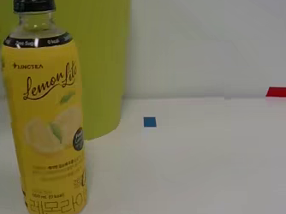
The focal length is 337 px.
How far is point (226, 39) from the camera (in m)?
0.556
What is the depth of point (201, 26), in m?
0.546
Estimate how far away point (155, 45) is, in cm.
56.4
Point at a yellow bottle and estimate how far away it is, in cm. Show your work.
Pixel: (49, 120)
Endpoints: (8, 105), (82, 93)
Size in the image = √((82 − 8)² + (105 − 93)²) = 75 px
True size ≈ 6.1 cm
Distance = focal length × true size / size in the image = 337 × 6.1 / 75 = 27.4 cm
